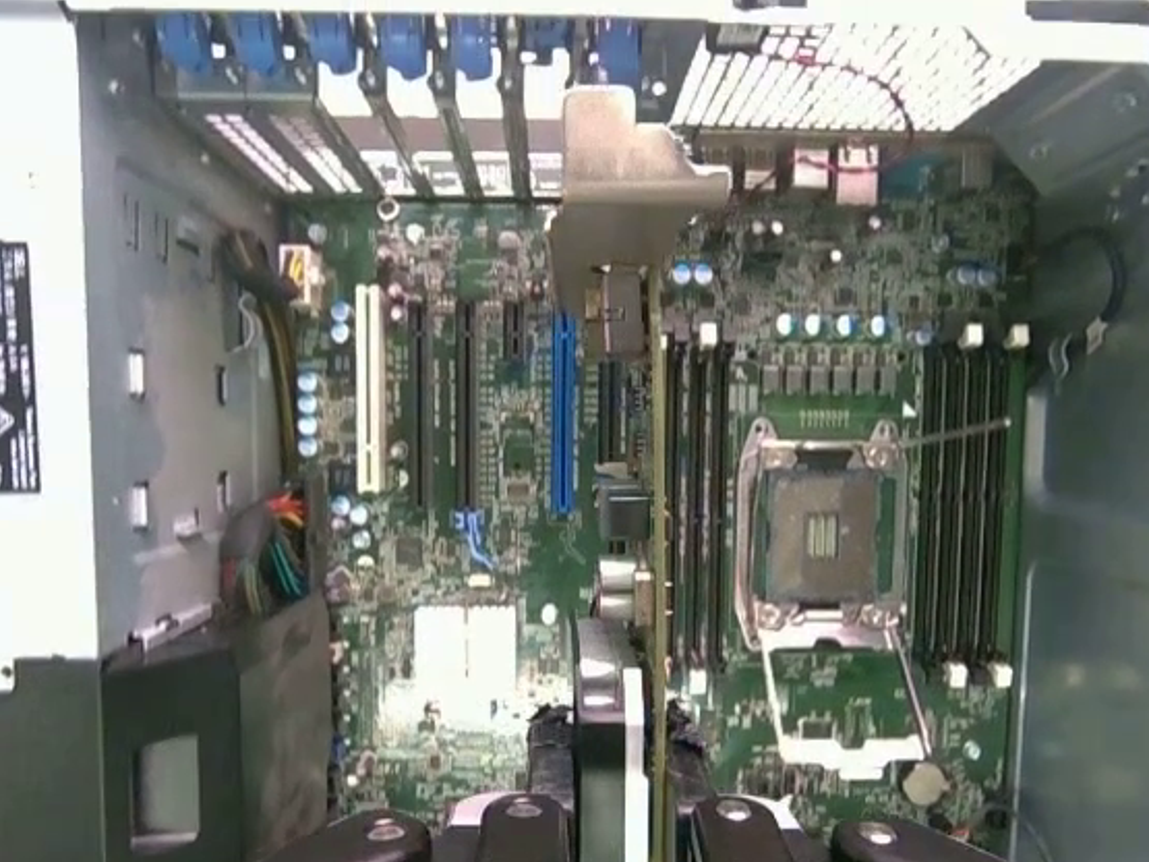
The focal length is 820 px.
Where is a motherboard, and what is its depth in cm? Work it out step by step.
Location: (845, 342)
Endpoints: (328, 488), (1015, 505)
Apparent span = √((1015 − 328)² + (505 − 488)²) = 687 px
Actual span ≈ 30.5 cm
Depth = focal length × actual span / apparent span = 820 × 30.5 / 687 = 36.4 cm
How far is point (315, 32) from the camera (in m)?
0.226
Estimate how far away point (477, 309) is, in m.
0.352
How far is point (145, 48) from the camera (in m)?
0.234
